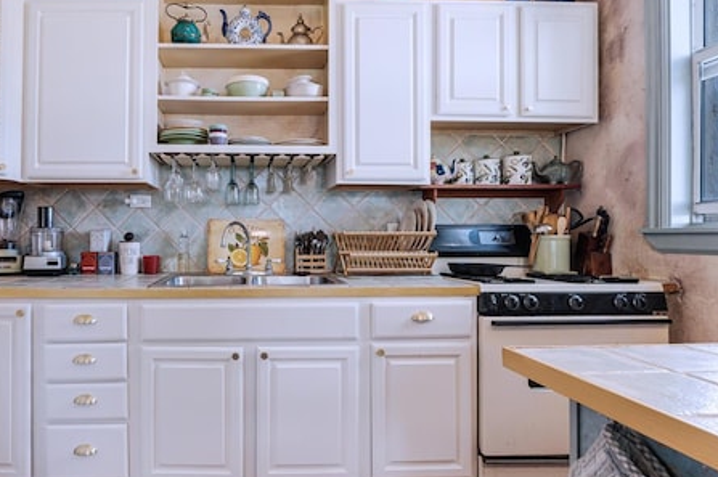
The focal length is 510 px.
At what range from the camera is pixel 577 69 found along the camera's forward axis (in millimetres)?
2502

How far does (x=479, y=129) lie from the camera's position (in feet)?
8.91

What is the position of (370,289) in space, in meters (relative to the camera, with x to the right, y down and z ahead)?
(0.03, 0.20, 2.03)

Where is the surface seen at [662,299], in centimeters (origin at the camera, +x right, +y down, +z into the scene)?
(115, 23, 216)

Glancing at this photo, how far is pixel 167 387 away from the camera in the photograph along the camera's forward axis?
1915 mm

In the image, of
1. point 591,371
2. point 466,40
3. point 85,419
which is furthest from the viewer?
point 466,40

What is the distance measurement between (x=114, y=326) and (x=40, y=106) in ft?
3.51

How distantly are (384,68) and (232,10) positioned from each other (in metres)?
0.89

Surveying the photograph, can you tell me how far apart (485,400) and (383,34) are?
1611 mm

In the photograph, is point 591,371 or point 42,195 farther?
point 42,195

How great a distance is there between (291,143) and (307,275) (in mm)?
647

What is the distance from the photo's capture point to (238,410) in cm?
196

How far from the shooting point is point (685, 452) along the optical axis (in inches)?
26.0

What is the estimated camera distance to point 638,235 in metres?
2.36

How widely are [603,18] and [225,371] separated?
7.66 feet

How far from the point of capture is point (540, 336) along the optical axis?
2125 millimetres

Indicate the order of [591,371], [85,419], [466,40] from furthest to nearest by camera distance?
[466,40], [85,419], [591,371]

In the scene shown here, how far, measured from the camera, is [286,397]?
1991mm

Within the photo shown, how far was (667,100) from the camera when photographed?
2.17m

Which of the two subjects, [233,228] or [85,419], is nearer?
[85,419]

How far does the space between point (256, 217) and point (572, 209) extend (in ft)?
5.15

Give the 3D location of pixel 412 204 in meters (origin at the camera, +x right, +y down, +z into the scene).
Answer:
(0.26, -0.18, 2.70)

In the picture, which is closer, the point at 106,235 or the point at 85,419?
the point at 85,419
